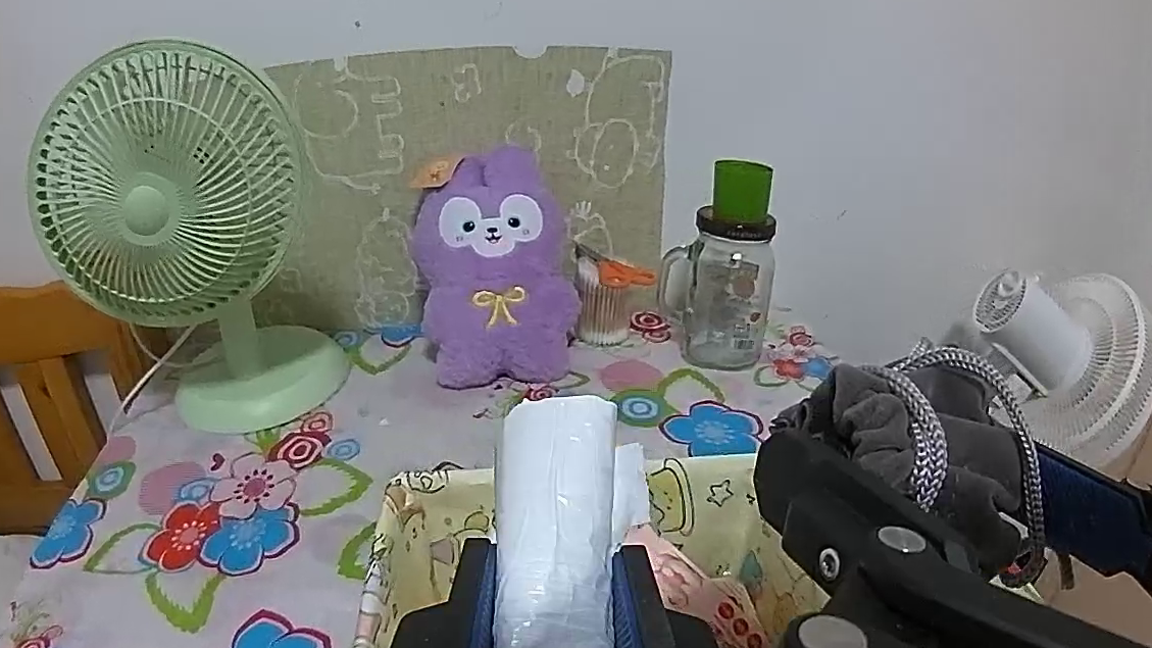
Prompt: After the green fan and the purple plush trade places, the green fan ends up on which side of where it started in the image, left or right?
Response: right

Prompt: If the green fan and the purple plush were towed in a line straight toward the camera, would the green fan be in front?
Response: yes

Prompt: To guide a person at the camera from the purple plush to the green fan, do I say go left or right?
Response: left

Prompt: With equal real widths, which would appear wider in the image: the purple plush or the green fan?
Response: the green fan

